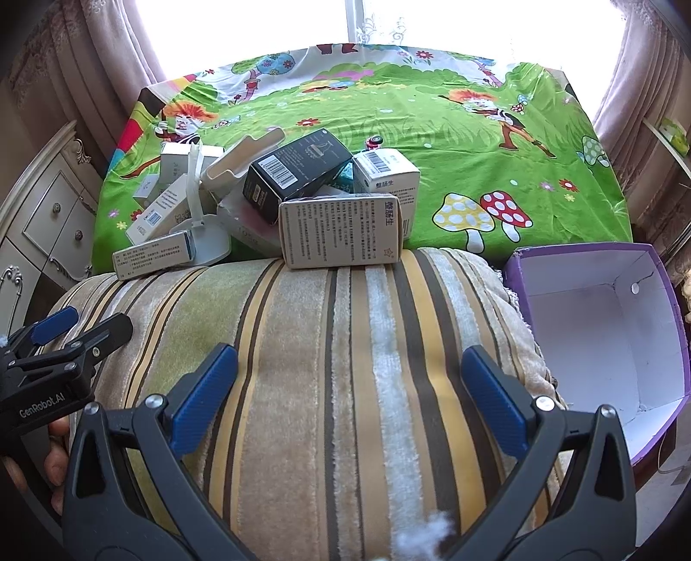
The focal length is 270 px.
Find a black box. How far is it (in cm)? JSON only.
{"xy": [293, 172], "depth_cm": 17.8}
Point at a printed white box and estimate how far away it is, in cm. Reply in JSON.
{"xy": [382, 170], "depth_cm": 18.0}
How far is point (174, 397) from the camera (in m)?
0.065
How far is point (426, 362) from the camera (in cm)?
9.9
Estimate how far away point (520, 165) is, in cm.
29.0
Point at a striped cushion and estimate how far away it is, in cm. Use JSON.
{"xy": [349, 429], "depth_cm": 7.9}
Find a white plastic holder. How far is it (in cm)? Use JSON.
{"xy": [212, 242], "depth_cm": 21.6}
